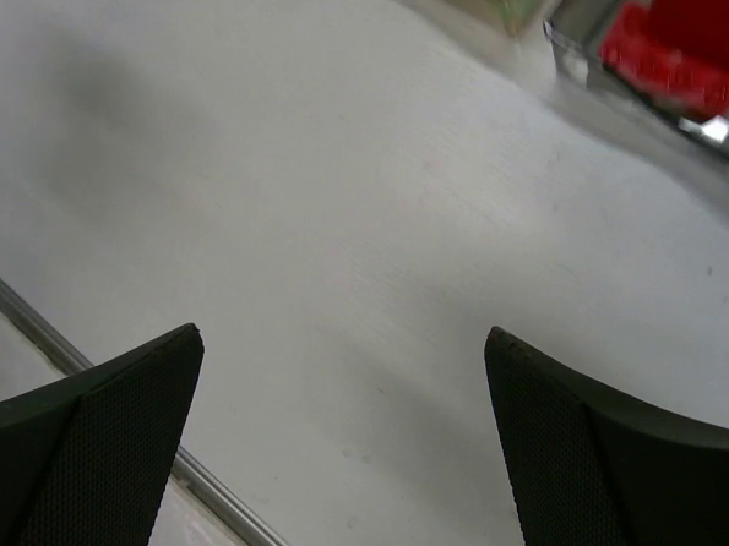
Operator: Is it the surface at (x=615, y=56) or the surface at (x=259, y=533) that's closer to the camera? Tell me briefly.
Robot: The surface at (x=615, y=56) is nearer the lens.
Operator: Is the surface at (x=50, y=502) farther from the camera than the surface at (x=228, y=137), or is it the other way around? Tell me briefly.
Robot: The surface at (x=228, y=137) is more distant.
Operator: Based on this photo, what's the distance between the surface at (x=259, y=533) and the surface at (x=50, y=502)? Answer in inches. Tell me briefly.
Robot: 13.8 inches
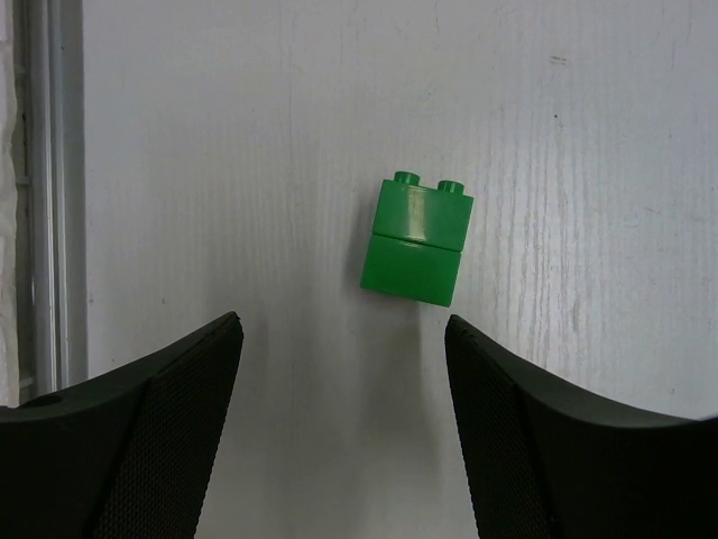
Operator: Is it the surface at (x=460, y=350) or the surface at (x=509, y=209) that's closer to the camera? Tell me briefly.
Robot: The surface at (x=460, y=350) is nearer the lens.
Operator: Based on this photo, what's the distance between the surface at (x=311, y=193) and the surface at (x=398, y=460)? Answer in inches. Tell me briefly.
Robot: 4.6 inches
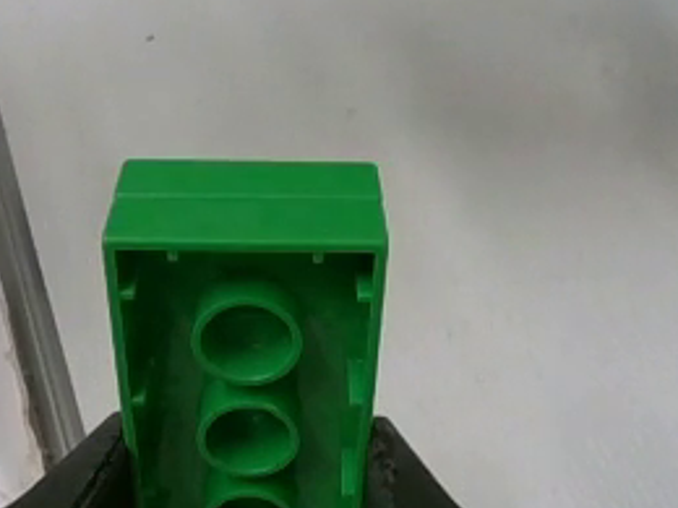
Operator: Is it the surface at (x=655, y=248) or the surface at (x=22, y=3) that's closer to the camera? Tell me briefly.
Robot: The surface at (x=655, y=248) is nearer the lens.
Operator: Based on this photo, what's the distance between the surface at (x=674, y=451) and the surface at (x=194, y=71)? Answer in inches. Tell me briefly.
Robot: 12.8 inches
